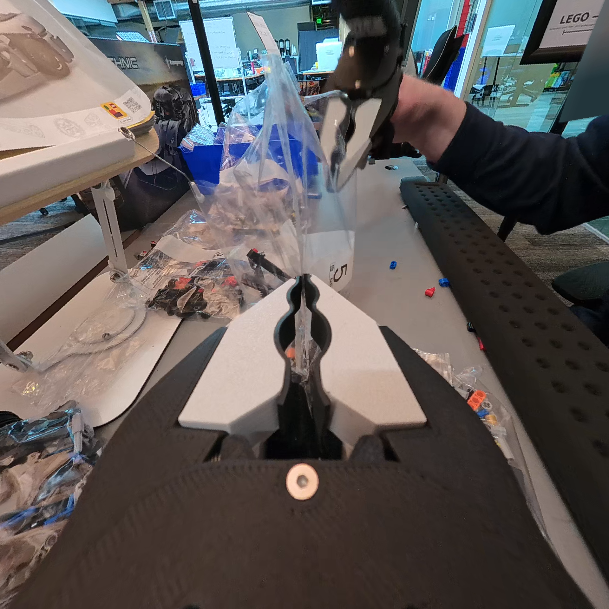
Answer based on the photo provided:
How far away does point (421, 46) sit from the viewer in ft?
14.898

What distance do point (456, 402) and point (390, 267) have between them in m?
0.308

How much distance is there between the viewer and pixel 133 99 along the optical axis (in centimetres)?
26.4

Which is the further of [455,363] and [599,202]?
[599,202]

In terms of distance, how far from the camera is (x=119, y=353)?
0.884ft

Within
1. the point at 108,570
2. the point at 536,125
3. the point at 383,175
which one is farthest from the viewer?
the point at 536,125

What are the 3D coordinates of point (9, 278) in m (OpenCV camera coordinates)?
(-0.454, -0.040, 0.392)

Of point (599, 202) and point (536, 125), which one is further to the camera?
point (536, 125)

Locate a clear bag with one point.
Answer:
(290, 184)

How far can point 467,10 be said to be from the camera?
354.0cm

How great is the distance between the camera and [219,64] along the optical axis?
14.661 ft

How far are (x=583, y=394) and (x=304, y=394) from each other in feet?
0.700

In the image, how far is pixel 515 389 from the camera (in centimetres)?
21.2

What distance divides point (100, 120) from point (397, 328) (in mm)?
353

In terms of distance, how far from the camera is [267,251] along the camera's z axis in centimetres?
15.8

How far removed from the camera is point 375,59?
0.280m

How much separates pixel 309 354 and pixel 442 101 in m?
0.373

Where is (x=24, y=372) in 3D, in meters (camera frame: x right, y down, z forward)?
(-0.281, 0.068, 0.257)
